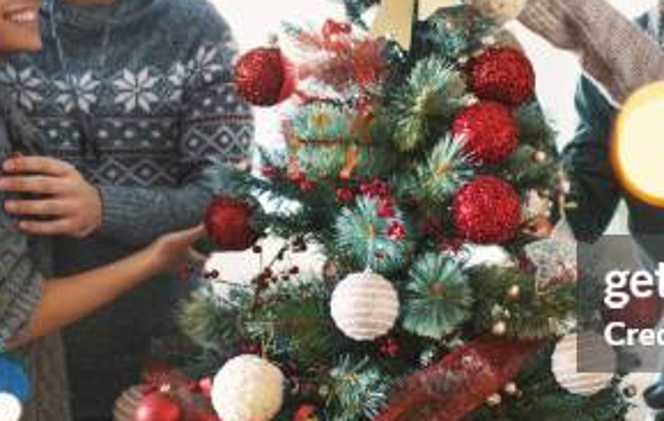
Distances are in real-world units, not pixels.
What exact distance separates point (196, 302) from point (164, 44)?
52 cm

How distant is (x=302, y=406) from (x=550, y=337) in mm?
333

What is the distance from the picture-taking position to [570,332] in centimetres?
147

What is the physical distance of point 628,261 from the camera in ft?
5.90

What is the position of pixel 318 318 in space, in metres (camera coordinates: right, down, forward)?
(-0.02, 0.14, 1.47)

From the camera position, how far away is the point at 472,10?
4.75 feet

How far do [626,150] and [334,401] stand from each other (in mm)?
649

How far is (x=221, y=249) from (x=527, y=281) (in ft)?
1.40

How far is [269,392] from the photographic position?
1.45m

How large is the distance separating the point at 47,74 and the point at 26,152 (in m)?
0.27

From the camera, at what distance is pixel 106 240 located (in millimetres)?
1915

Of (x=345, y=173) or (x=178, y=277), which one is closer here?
(x=345, y=173)

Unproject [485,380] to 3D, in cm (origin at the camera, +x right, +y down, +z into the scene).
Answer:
(19, 22, 143)

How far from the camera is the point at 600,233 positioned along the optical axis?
1803mm

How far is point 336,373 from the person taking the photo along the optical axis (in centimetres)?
144

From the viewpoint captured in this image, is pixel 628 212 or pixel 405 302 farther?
pixel 628 212

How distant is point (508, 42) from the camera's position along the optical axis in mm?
1475

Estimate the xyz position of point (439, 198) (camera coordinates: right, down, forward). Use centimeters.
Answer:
(13, -1, 138)

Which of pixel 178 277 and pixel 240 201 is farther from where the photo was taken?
pixel 178 277

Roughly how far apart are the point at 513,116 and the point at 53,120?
850 millimetres

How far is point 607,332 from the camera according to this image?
1.75 metres
